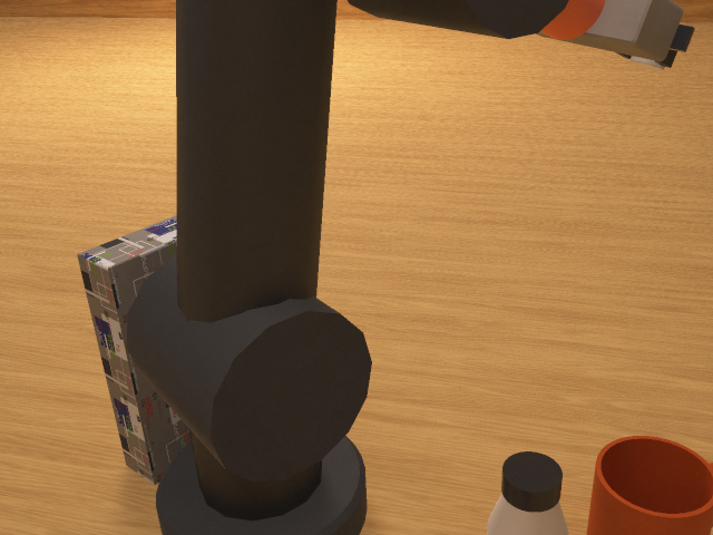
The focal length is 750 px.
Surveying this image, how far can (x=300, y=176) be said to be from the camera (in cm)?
40.6

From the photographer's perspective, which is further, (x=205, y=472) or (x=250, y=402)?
(x=205, y=472)

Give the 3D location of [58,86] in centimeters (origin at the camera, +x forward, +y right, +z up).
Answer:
(178.7, -69.8, 42.5)

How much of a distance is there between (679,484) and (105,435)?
0.44 m

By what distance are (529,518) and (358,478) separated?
16.6 cm

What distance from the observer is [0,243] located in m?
0.98

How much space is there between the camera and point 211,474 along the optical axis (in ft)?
1.57

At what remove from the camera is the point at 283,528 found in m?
0.48

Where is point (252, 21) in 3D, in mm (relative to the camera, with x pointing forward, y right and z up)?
(365, -50, 119)

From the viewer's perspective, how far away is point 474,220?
988 mm

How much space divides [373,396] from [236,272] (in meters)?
0.28

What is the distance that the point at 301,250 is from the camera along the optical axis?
0.42m

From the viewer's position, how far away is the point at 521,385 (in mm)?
659

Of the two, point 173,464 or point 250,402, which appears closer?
point 250,402

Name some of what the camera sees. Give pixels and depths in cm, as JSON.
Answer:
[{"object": "mug", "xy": [660, 489], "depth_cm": 48.9}]

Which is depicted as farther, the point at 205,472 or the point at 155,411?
the point at 155,411

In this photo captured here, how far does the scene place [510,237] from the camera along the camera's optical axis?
36.75 inches

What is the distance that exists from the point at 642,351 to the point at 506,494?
37.5 cm
